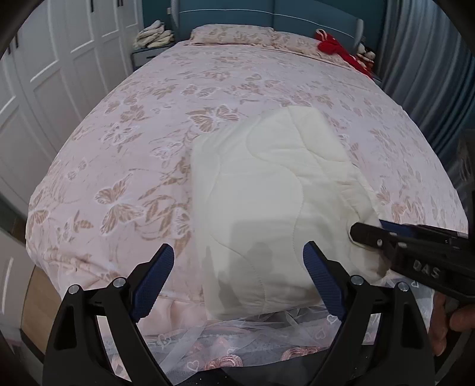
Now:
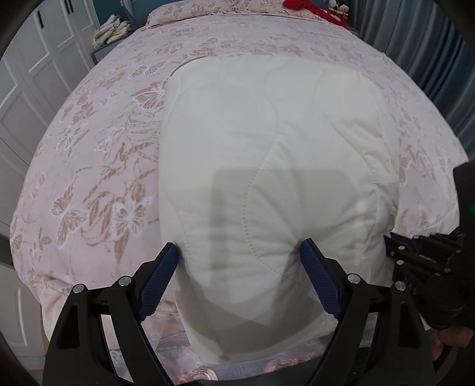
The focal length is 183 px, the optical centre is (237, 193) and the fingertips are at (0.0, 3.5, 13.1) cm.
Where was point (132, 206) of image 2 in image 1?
[194, 214]
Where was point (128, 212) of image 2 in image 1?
[190, 218]
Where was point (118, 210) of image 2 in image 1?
[179, 214]
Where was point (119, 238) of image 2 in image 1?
[180, 237]
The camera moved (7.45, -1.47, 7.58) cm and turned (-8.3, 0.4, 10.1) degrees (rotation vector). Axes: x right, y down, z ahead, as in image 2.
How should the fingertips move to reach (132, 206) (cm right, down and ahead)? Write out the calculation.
Same point in image 1: (194, 214)
Lens distortion: too large to triangulate
Estimated depth: about 22.0 cm
Right of the camera: about -14.3 cm
Down from the camera: about 1.9 cm
Offset = (right, down, depth) - fingertips = (-14.3, 1.9, 22.0) - (0.0, 3.5, 13.1) = (-14.3, -1.6, 8.9) cm
Between the fingers? no
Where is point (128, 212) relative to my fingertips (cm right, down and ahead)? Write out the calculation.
Same point in image 1: (190, 218)
Lens distortion: too large to triangulate
Estimated depth: about 21.6 cm
Right of the camera: about -14.7 cm
Down from the camera: about 2.6 cm
Offset = (right, down, depth) - fingertips = (-14.7, 2.6, 21.6) - (0.0, 3.5, 13.1) = (-14.7, -0.9, 8.5) cm
Between the fingers? no
